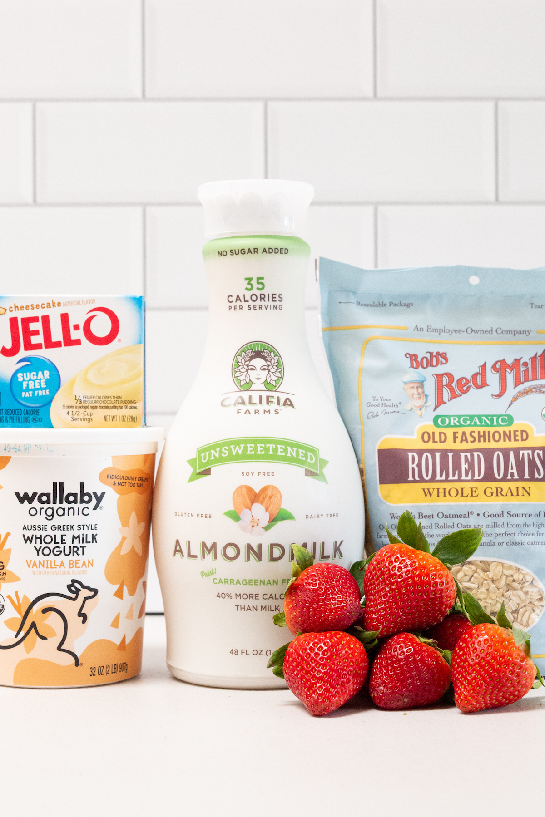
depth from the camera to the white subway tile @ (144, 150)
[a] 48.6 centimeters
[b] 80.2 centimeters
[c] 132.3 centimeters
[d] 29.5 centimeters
b
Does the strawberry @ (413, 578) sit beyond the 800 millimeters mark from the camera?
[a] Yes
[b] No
b
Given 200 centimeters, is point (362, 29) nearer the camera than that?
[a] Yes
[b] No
a
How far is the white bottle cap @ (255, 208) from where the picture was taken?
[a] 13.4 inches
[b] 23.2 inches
b
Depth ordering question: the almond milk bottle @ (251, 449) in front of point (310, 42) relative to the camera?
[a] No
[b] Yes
b
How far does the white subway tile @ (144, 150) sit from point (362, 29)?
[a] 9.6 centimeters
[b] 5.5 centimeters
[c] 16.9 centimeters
c
